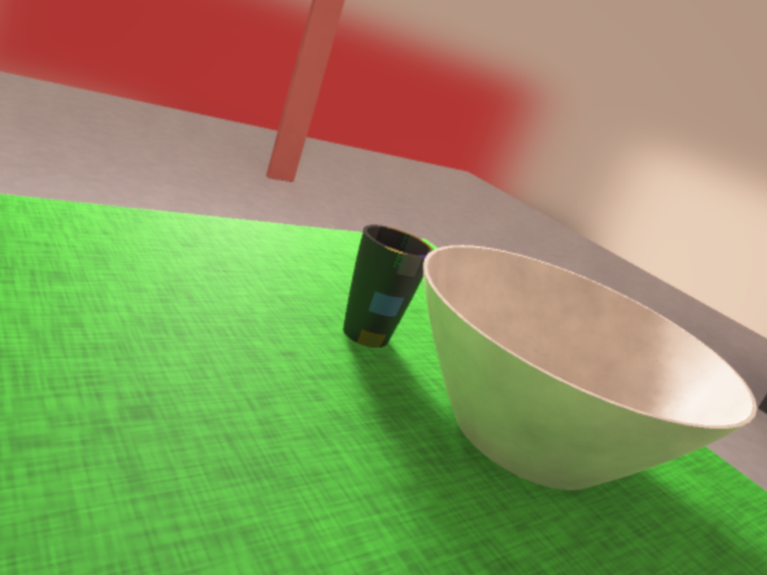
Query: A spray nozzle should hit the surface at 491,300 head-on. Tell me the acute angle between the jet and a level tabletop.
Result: 30 degrees.
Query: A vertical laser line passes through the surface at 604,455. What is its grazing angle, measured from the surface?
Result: 31 degrees.
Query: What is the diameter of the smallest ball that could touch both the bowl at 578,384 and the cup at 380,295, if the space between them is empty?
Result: 1.0 cm.
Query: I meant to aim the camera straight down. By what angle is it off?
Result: 69 degrees.
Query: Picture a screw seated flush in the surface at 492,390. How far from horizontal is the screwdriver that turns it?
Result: 30 degrees.
